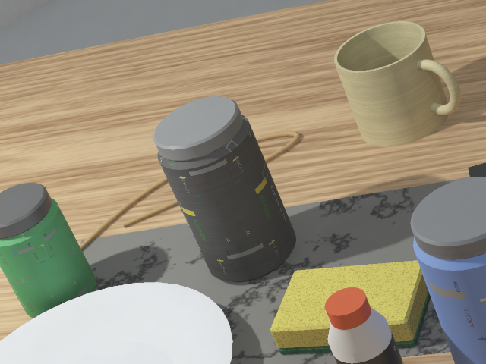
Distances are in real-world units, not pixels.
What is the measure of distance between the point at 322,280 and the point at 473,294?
21.3cm

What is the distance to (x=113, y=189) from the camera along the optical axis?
138.9cm

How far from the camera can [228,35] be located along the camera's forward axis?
1.600 m

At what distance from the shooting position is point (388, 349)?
3.112ft

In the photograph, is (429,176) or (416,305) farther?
(429,176)

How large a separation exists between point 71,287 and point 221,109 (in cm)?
22.4

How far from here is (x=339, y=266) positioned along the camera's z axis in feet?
3.747

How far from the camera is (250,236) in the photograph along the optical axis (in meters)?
1.140

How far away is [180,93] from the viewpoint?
1518 millimetres

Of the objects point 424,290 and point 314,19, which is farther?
point 314,19

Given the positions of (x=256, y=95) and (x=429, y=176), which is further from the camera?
(x=256, y=95)

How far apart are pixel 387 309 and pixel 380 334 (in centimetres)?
8.7

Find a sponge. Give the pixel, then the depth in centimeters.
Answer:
(381, 288), 105.1 centimeters

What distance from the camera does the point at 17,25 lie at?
4297 mm

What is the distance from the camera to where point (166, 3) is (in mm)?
4014

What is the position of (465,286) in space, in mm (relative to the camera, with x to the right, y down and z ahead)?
(147, 69, 891)

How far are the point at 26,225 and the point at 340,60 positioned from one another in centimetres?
33.6

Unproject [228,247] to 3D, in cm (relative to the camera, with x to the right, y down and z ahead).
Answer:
(-1.3, 5.6, 114.5)
